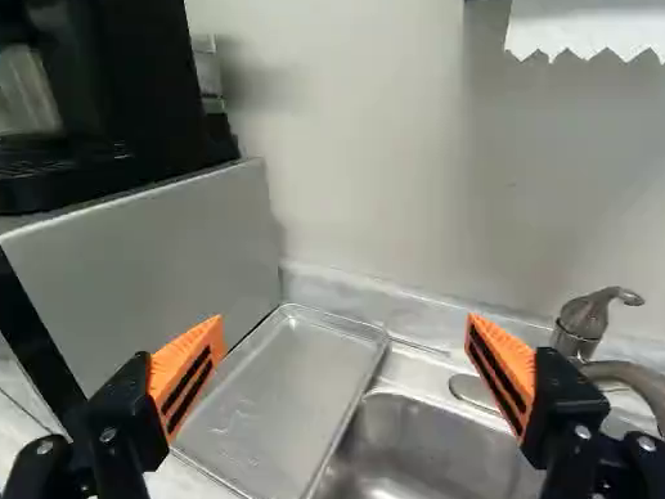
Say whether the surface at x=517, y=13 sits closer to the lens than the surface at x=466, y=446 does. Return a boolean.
True
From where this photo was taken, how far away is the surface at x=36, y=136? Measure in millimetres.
375
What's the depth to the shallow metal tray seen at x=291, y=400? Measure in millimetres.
454
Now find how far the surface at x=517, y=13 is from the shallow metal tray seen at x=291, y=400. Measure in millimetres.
498
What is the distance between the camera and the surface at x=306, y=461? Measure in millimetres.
374
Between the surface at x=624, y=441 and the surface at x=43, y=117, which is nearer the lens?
surface at x=624, y=441
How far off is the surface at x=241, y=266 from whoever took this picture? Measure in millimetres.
499
